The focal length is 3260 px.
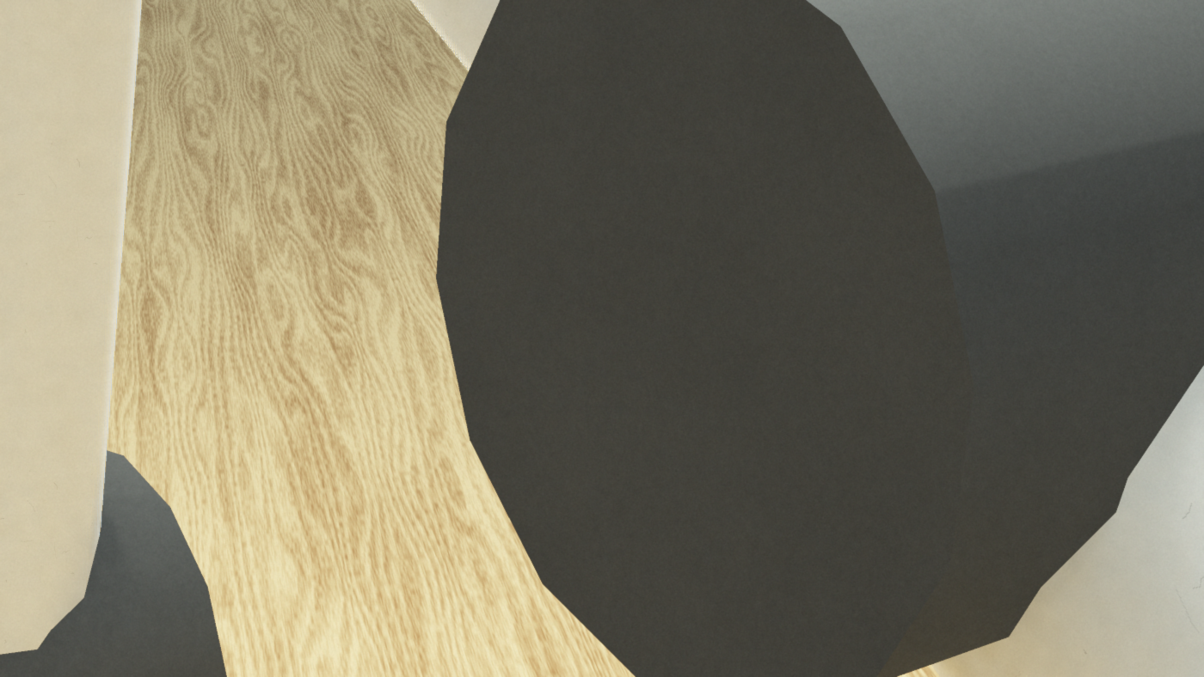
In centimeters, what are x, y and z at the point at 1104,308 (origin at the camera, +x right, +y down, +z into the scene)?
(5.3, -0.3, 34.2)

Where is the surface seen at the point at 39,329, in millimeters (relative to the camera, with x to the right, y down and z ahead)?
(-113, -2, 654)

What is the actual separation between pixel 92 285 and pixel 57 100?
4.7 centimetres

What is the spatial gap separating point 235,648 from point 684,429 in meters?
0.847

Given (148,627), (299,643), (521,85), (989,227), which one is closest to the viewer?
(989,227)

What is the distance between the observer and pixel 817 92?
1.113 ft

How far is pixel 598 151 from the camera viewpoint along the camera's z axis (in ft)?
1.212

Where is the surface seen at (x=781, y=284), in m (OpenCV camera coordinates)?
(0.019, -0.006, 0.349)

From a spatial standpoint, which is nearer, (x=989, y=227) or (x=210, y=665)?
(x=989, y=227)

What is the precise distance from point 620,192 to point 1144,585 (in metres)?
0.073

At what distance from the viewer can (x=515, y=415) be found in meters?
0.392

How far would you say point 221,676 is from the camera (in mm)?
717

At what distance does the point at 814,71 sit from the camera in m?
0.339

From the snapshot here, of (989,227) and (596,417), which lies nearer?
(989,227)

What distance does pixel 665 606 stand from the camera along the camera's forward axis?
1.234ft

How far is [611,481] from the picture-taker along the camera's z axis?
379 mm

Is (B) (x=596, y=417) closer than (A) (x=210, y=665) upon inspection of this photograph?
Yes

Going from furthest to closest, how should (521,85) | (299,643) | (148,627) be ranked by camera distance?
(299,643) > (148,627) > (521,85)

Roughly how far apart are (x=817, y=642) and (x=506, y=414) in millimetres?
56

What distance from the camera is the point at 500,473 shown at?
0.396m

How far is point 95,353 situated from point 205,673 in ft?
0.277

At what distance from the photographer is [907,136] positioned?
0.331m
